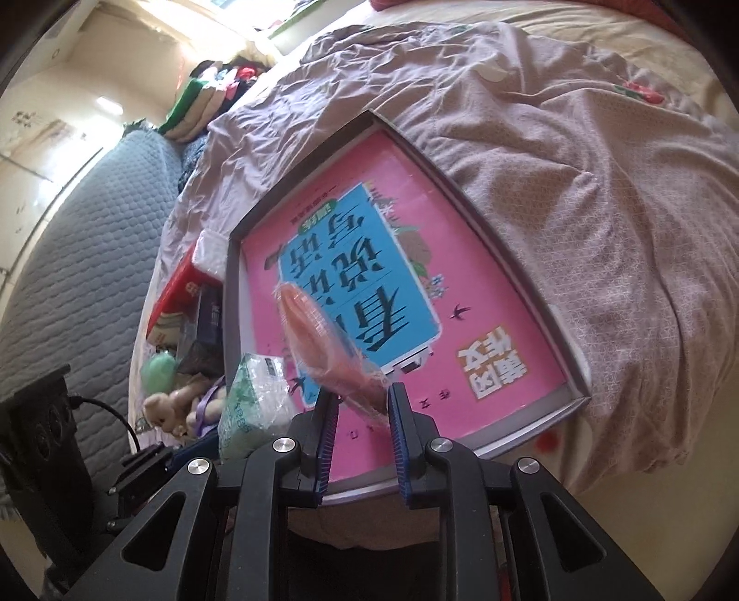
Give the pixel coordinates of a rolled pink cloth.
<324, 342>
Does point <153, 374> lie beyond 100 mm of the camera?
yes
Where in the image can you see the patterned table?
not in view
